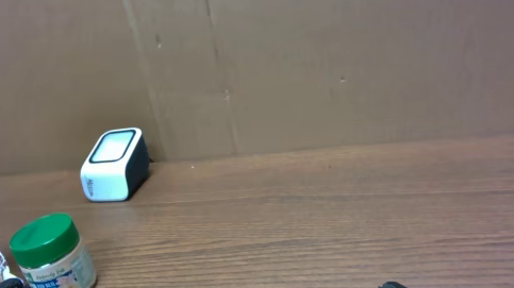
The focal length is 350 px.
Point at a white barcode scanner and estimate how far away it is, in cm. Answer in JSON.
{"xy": [118, 162], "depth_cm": 56.8}
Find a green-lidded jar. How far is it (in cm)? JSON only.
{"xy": [54, 259], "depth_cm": 34.9}
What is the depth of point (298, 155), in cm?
60.0
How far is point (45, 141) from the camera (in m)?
0.777
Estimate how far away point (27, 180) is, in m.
0.780
